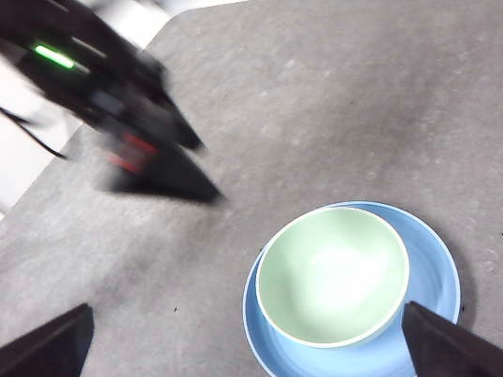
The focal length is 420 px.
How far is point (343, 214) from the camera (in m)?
0.397
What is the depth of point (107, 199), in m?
0.669
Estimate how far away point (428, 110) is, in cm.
49.5
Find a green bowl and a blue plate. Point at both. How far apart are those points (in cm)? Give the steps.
Green bowl: pixel (332, 272), depth ≈ 42.6 cm
Blue plate: pixel (366, 372), depth ≈ 35.9 cm
Difference across the image ≈ 7.7 cm
Depth difference = 42.6 − 35.9 = 6.7 cm
Distance = √(difference across the image² + depth difference²) = √(7.7² + 6.7²) = 10.2 cm
